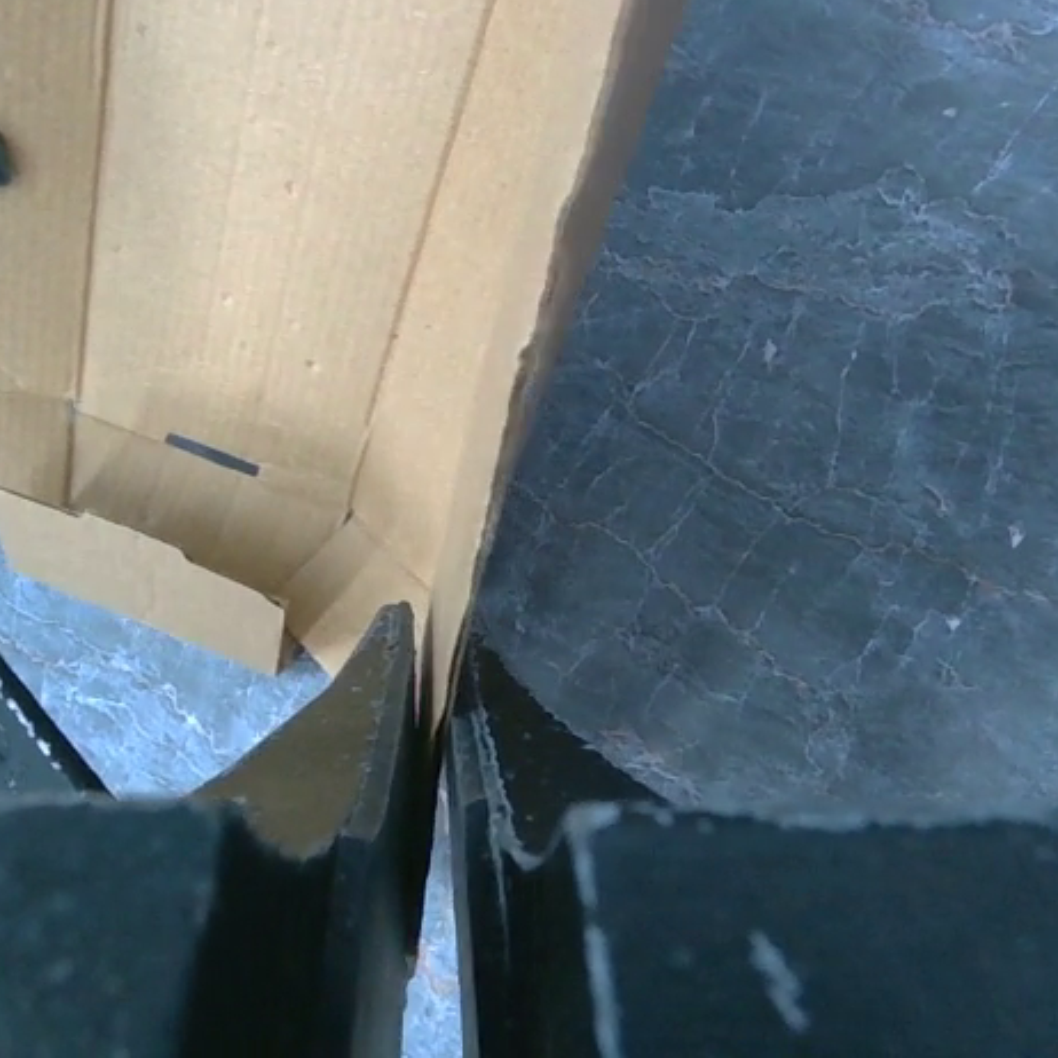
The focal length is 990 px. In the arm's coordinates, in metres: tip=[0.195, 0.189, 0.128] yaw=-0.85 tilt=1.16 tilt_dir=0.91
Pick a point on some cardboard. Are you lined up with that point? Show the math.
Cardboard: at (239, 319)
Spot straight below the gripper: (622, 672)
Error right in the picture ≈ -0.085 m
Error up in the picture ≈ 0.092 m
Picture right, in the arm's axes = (cos(yaw), sin(yaw)) = (cos(-0.85), sin(-0.85)) = (0.660, -0.751)
Picture up, in the arm's axes = (-sin(yaw), cos(yaw)) = (0.751, 0.660)
Move = error right × picture right + error up × picture up = -0.085 × (0.660, -0.751) + 0.092 × (0.751, 0.660) = (0.013, 0.125) m
Target = tip + move = (0.195, 0.189) + (0.013, 0.125) = (0.208, 0.314) m
Length of the move = √(0.013² + 0.125²) = 0.126 m
Lined up (within 0.02 m)? 0.126 ≥ 0.02, so no
